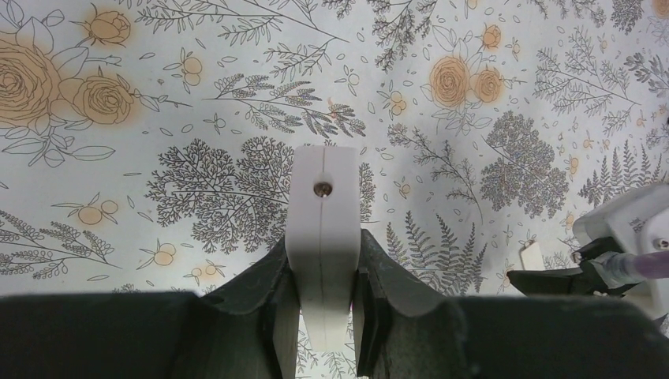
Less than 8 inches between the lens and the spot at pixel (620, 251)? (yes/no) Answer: Yes
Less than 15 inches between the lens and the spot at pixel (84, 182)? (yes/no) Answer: Yes
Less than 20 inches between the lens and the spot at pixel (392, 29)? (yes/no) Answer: Yes
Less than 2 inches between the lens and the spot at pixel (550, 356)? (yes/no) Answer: Yes
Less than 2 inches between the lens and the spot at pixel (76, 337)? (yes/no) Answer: Yes
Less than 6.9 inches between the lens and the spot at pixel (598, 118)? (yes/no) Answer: No
